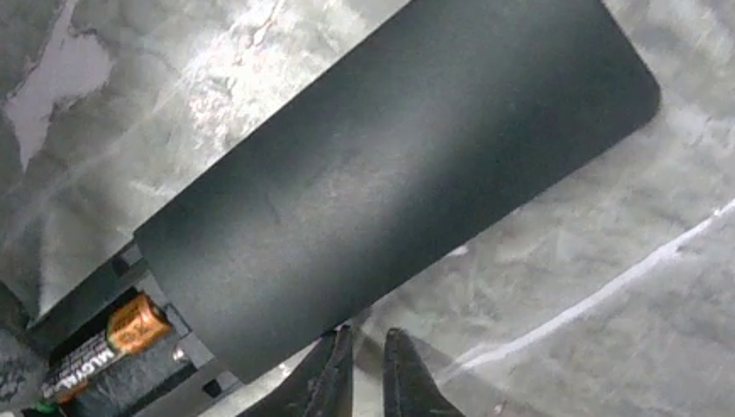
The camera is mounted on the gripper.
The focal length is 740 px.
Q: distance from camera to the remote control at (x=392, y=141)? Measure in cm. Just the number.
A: 12.6
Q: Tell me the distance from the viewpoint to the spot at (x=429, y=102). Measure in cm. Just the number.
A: 12.4
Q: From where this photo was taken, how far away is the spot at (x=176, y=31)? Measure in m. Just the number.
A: 0.141
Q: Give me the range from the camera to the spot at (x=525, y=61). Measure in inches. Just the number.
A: 4.7
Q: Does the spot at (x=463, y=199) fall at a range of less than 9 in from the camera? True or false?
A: True
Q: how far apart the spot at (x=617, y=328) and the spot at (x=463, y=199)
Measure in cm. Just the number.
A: 4.2
